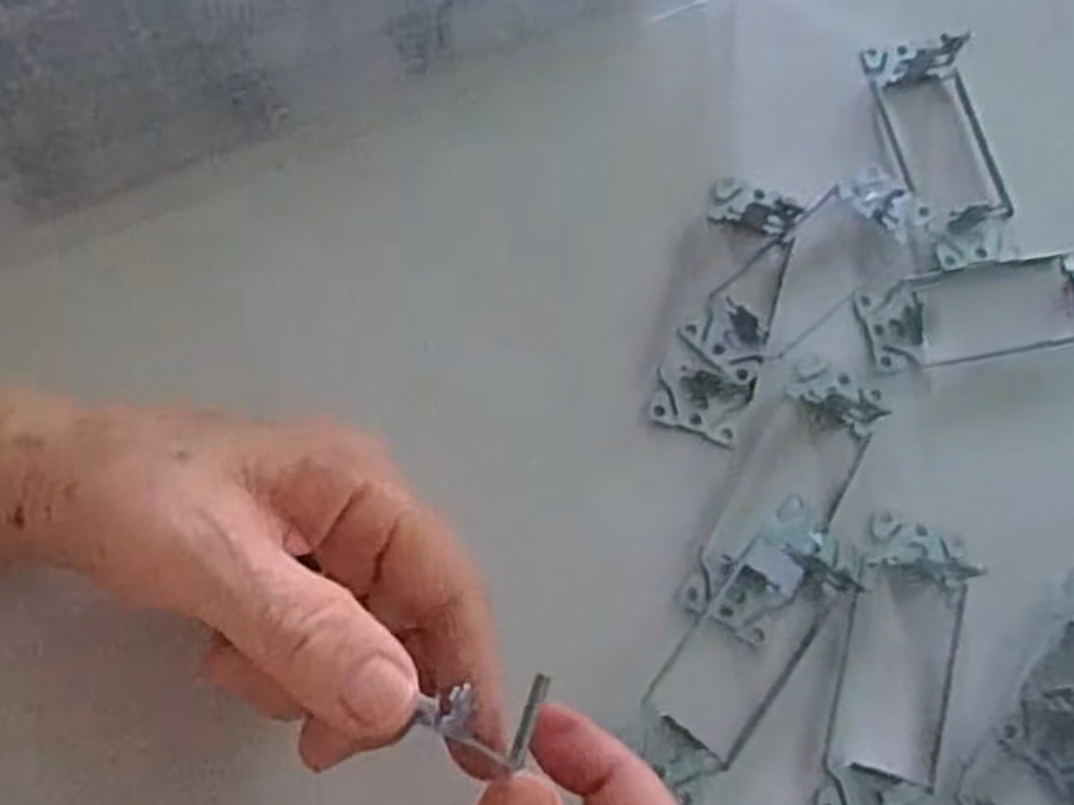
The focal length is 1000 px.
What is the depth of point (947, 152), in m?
0.385
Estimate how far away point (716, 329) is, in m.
0.356
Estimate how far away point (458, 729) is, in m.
0.245
